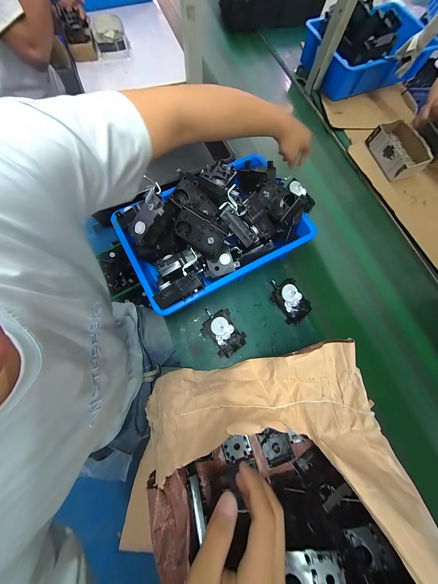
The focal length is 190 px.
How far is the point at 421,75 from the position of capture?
1.33 m

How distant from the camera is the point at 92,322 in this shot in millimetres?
282

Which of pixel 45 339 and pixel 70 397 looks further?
pixel 70 397

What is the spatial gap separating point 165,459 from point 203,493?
4.24 inches

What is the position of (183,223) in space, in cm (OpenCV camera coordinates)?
(-7.3, -14.2, 39.5)

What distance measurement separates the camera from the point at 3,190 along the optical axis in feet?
0.54

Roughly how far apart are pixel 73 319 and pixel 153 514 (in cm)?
39.9

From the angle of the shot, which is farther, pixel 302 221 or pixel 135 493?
pixel 135 493

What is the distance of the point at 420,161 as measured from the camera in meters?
0.60

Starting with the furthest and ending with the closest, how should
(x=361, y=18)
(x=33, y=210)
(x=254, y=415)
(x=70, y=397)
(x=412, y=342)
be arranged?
1. (x=361, y=18)
2. (x=412, y=342)
3. (x=254, y=415)
4. (x=70, y=397)
5. (x=33, y=210)

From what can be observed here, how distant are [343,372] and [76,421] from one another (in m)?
0.45

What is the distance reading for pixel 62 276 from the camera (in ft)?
0.74

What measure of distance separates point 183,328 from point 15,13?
894mm

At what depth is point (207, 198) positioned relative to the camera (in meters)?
0.41

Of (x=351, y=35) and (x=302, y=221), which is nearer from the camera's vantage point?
(x=302, y=221)

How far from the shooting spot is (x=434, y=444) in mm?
452

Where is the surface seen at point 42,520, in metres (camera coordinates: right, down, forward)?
(-0.203, 0.263, 0.220)

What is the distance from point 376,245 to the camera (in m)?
0.57

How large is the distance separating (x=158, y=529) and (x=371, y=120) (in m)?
1.26

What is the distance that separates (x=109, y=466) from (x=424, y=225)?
5.330ft

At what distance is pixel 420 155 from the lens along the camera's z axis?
603 millimetres

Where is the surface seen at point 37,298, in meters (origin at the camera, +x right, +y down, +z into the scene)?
(-0.184, 0.006, 0.193)

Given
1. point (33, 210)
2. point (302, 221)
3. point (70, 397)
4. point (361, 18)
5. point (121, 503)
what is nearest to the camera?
point (33, 210)
